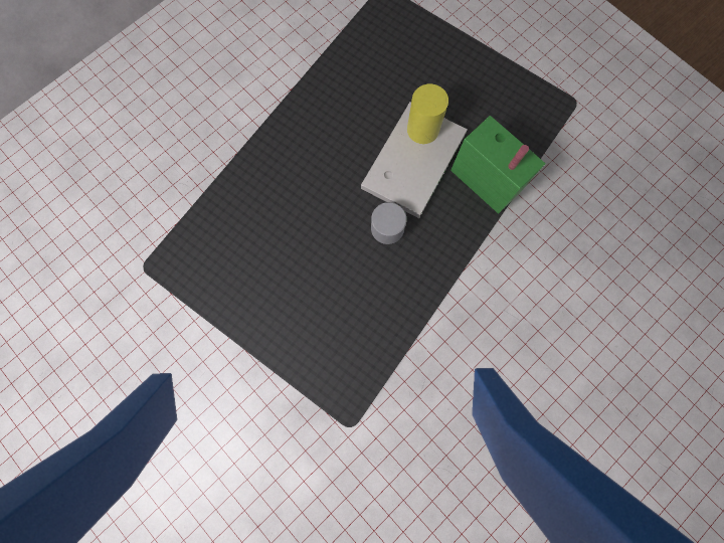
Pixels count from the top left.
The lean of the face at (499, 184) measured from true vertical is 0°.
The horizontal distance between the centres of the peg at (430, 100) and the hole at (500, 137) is 2.9 inches.
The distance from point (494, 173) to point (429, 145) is 3.4 inches.
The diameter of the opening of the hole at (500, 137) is 0.4 inches.
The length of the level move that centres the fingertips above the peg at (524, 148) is 9.3 inches.
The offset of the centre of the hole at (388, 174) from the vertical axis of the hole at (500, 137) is 3.9 inches.
